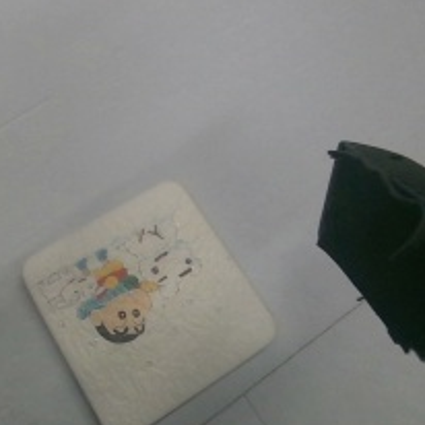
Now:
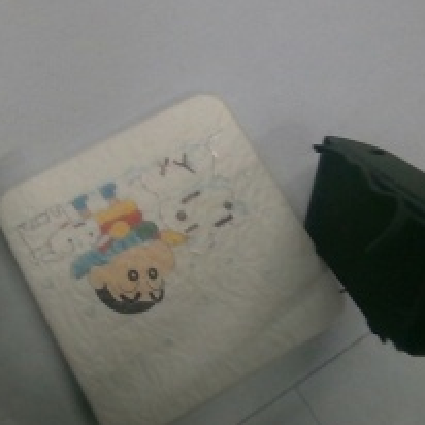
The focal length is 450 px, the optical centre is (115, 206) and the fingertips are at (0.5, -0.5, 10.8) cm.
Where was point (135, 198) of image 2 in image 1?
[121, 259]
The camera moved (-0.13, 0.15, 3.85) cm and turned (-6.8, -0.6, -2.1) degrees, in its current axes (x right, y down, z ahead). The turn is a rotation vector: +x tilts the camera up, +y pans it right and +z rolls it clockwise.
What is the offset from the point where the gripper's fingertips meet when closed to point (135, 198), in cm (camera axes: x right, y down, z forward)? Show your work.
Same point in image 1: (121, 259)
Lens distortion: small
With the camera's turn undone = (121, 259) rotated by (6.8, 0.6, 2.1) degrees = (125, 206)
Disparity in x = 125 - 135 = -10 px
Pixels from centre = 125 - 115 = 10 px
Depth = (focal length * move right - pixels from centre * move ahead) / disparity = (450 * (-0.13) - 10 * 3.85) / (-10) = (-58.5 - 38.5) / (-10) = -97 / (-10) = 9.7 cm
Right of the camera = (x - centre x) * depth / focal length = (135 - 115) * 9.7 / 450 = 0.4 cm
Down from the camera = (y - centre y) * depth / focal length = (198 - 206) * 9.7 / 450 = -0.2 cm
From the fingertips = (right, down, depth) - fingertips = (0.4, -0.2, 9.7) - (0.5, -0.5, 10.8) = (-0.1, 0.3, -1.1) cm
Would closing now pinch that exact spot? yes
